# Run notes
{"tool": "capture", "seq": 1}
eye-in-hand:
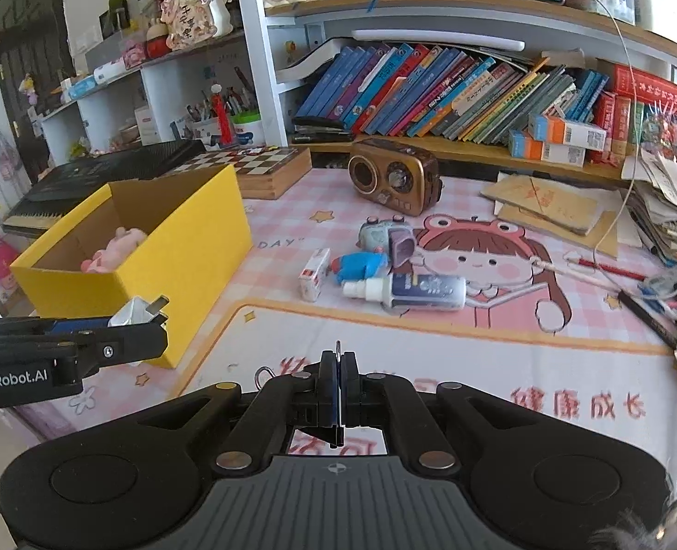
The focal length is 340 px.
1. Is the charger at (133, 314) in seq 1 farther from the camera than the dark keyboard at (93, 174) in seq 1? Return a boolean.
false
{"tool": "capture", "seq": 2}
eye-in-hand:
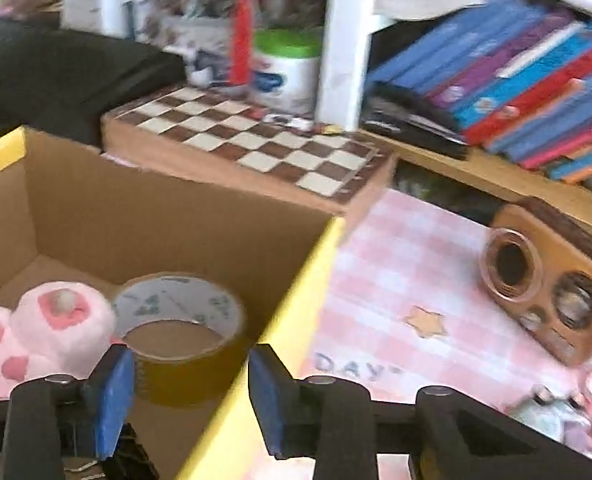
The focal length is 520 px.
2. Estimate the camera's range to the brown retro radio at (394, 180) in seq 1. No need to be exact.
Maybe 443 millimeters.
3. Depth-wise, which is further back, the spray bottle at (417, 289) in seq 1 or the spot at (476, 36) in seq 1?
I think the spot at (476, 36) in seq 1.
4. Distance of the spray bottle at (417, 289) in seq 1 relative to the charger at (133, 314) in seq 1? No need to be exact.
Best guess: 235 millimeters.
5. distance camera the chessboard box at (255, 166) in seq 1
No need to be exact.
The depth is 567 millimeters.
